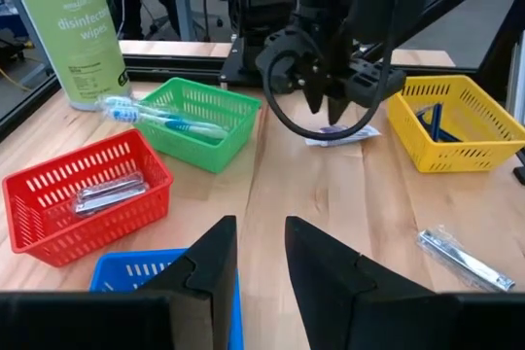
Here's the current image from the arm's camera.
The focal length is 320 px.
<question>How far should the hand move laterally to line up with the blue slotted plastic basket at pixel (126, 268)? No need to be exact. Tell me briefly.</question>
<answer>About 10 centimetres left.</answer>
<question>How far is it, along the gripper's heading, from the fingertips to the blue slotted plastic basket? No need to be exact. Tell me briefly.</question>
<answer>Around 12 centimetres forward.</answer>
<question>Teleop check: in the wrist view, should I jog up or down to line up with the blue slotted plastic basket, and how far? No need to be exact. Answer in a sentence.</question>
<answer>The blue slotted plastic basket is 10 centimetres down.</answer>
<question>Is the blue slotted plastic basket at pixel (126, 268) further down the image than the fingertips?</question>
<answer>Yes.</answer>
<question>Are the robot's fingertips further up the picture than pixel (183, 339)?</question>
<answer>Yes.</answer>
